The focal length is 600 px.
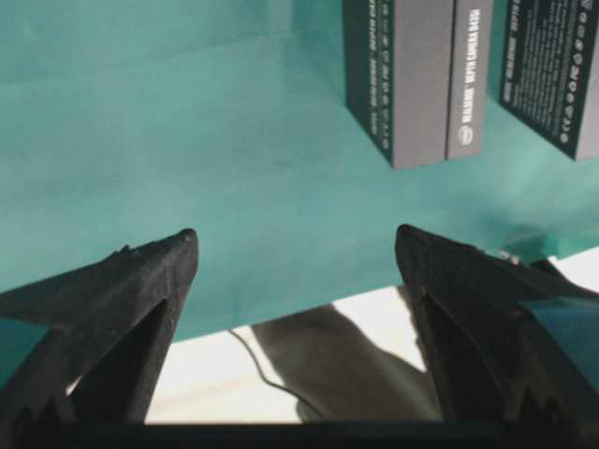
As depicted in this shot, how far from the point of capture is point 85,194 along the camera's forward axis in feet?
1.282

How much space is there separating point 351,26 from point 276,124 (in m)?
0.081

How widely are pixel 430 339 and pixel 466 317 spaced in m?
0.030

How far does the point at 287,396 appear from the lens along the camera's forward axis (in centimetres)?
51.0

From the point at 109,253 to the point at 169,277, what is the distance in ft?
0.946

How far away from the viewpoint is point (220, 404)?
50.9 cm

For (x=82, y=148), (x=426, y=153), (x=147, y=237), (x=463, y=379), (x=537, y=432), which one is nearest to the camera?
(x=537, y=432)

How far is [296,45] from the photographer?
0.372 m

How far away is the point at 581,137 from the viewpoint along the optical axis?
13.96 inches

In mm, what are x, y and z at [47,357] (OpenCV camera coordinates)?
(-36, 20, 88)

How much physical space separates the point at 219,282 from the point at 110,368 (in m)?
0.324

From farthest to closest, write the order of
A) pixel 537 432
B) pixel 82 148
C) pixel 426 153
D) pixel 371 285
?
pixel 371 285 > pixel 82 148 > pixel 426 153 > pixel 537 432

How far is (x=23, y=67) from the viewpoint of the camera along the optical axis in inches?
13.33

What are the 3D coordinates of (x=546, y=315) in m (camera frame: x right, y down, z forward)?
(0.038, 0.014, 0.088)

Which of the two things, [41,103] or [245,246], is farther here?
[245,246]

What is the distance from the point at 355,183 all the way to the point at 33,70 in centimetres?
22.7

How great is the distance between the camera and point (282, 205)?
434 mm

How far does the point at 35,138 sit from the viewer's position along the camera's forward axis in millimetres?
363

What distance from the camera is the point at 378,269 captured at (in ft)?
1.610

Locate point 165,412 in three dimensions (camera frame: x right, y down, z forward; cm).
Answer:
(-10.5, 16.2, 50.1)

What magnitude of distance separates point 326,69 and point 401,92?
9.0 cm

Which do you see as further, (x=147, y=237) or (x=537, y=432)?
(x=147, y=237)

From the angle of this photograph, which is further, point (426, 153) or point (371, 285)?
point (371, 285)
